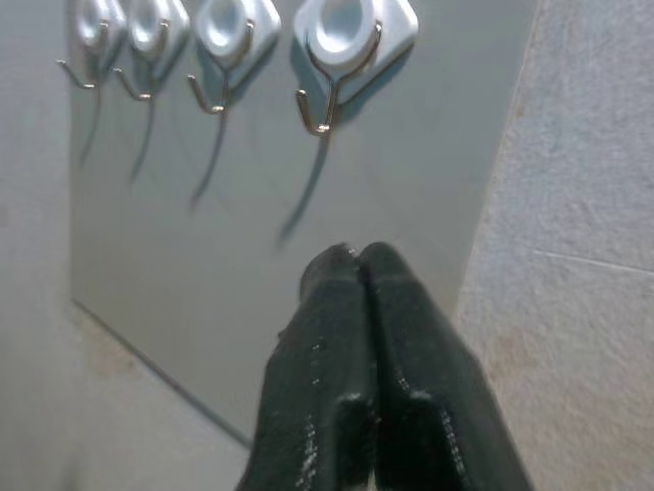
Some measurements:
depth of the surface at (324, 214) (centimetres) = 16.0
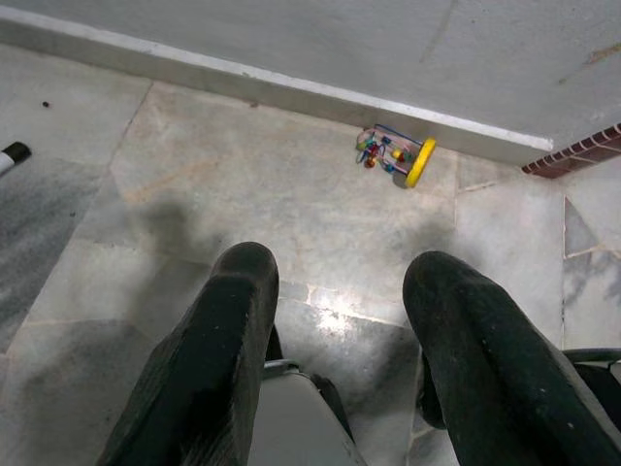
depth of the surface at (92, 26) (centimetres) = 56.4
